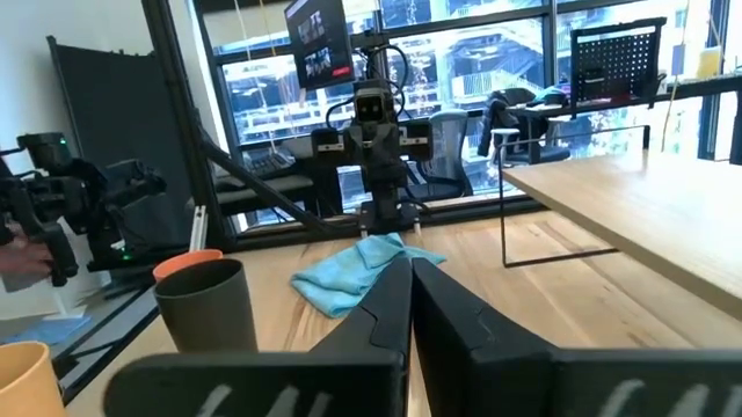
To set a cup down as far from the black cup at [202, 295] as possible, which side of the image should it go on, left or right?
right
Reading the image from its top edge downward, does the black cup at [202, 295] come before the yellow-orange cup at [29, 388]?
yes
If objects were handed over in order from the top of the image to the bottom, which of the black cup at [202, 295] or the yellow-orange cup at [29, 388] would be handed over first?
the black cup
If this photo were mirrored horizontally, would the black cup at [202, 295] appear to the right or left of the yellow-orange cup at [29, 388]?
left
